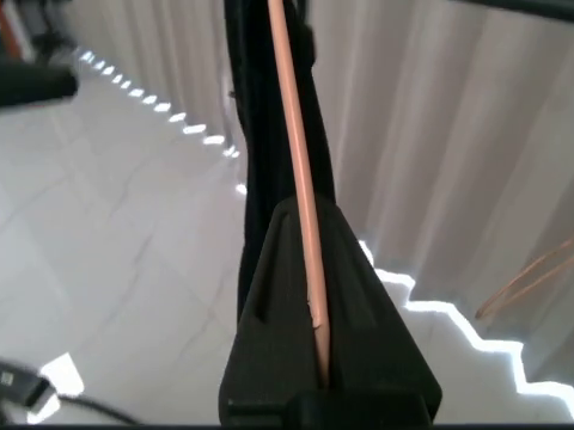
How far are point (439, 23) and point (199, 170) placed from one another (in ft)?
4.283

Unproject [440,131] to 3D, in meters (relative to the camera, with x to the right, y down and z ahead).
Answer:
(0.454, -0.246, 1.159)

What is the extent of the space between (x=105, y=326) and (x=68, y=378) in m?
0.195

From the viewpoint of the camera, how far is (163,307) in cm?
140.2

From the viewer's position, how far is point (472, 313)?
1.367 m

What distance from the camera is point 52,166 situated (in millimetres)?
1989

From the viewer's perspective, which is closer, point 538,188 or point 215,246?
point 538,188

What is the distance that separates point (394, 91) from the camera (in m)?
1.215

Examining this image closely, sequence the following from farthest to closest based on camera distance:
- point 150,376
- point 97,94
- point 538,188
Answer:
1. point 97,94
2. point 150,376
3. point 538,188

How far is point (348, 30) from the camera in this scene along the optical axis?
1219mm

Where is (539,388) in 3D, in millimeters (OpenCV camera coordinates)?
(765, 527, 1188)

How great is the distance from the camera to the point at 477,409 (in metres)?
1.152

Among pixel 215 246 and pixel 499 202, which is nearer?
pixel 499 202

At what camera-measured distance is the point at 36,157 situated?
2.052 m

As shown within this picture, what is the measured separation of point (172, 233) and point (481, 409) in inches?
50.73

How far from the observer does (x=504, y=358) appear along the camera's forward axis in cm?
125.9

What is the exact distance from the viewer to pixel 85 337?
1.287 m

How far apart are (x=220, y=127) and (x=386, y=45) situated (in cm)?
116.1

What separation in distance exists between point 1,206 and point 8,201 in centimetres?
4.0

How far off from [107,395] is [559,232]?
1.365 meters

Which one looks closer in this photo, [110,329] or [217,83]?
[110,329]

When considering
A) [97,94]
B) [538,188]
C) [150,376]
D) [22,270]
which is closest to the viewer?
[538,188]

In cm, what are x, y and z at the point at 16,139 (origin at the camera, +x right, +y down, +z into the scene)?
(-158.0, -44.4, 218.0)
